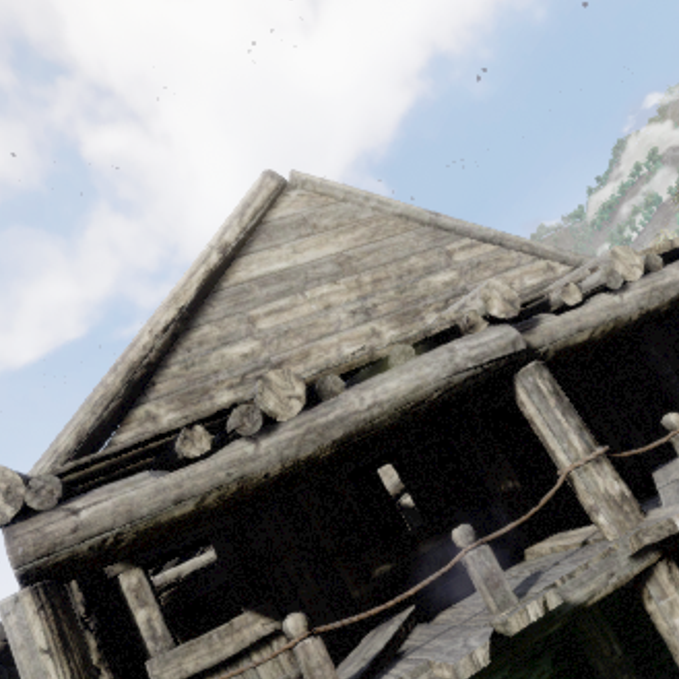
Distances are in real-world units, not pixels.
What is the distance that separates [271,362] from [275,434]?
3.12 m

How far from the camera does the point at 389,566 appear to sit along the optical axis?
22.9 ft

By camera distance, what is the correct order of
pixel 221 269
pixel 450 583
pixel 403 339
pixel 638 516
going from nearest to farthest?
pixel 638 516 < pixel 403 339 < pixel 450 583 < pixel 221 269

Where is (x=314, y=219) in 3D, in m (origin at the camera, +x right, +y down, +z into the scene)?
(-0.28, -1.55, 9.54)

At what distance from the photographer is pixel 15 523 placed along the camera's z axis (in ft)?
16.1

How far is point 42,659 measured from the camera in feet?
14.3

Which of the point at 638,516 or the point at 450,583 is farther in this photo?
the point at 450,583

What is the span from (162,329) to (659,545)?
19.8 feet

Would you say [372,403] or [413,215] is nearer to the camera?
[372,403]

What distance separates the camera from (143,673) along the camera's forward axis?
6.32 metres

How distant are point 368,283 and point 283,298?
3.84 ft

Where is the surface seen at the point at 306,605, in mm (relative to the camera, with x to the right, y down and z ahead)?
(-360, 2850, 6784)

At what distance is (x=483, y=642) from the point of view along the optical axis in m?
4.10

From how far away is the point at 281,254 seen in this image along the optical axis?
9212 mm

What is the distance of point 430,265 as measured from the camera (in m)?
9.55

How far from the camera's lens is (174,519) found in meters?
5.05

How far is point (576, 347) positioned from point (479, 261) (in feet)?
11.2

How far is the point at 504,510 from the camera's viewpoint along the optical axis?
733 centimetres

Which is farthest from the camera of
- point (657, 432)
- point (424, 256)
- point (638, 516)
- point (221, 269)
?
point (657, 432)

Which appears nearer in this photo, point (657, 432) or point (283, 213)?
point (283, 213)

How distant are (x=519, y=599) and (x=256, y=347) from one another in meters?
4.80

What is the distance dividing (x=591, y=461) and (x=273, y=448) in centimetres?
277

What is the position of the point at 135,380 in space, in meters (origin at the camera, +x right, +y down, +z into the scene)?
(-2.32, 0.54, 8.07)
